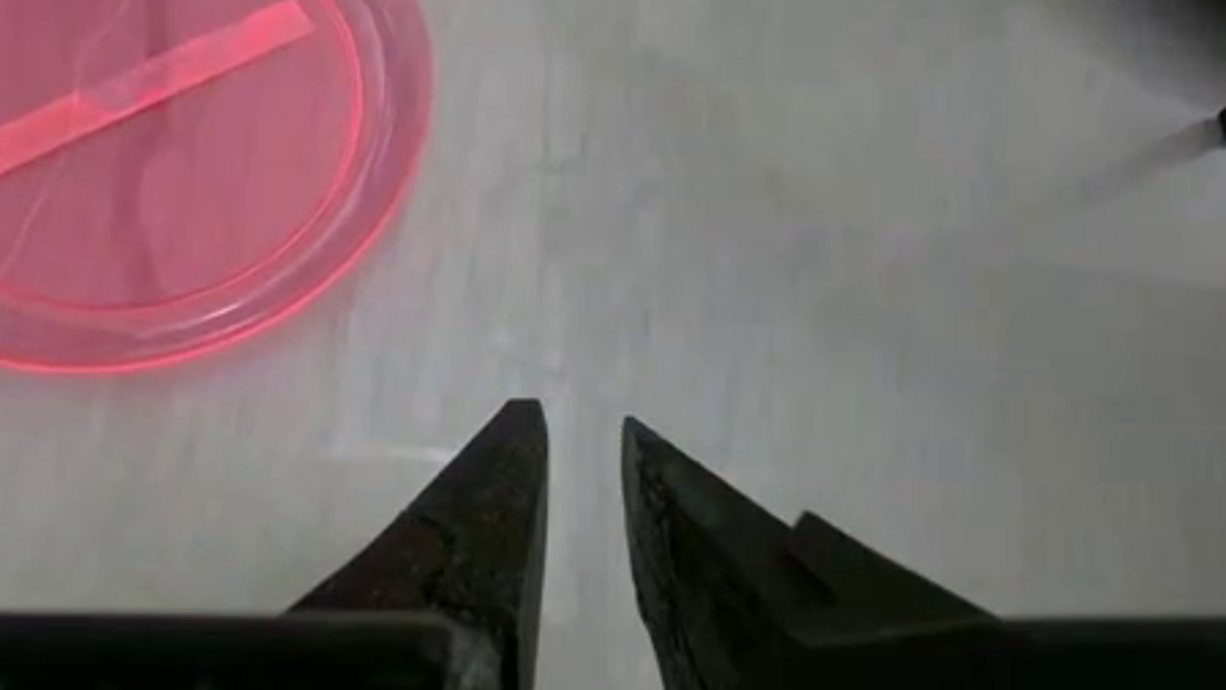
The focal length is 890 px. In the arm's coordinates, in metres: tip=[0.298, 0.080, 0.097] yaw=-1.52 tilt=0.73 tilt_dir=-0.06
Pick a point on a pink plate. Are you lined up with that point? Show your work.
Pink plate: pixel (102, 85)
Going straight down, the gripper lands at: (487, 520)
Gap right in the picture ≈ -0.101 m
Gap up in the picture ≈ 0.105 m
Picture right, in the arm's axes = (cos(yaw), sin(yaw)) = (cos(-1.52), sin(-1.52)) = (0.051, -0.999)
Picture up, in the arm's axes = (-sin(yaw), cos(yaw)) = (0.999, 0.051)
Move = gap right · picture right + gap up · picture up = -0.101 · (0.051, -0.999) + 0.105 · (0.999, 0.051) = (0.100, 0.106) m
Goal = tip + move = (0.298, 0.080) + (0.100, 0.106) = (0.398, 0.186) m
Distance to move = √(0.100² + 0.106²) = 0.146 m
Lined up (within 0.02 m)? 0.146 ≥ 0.02, so no
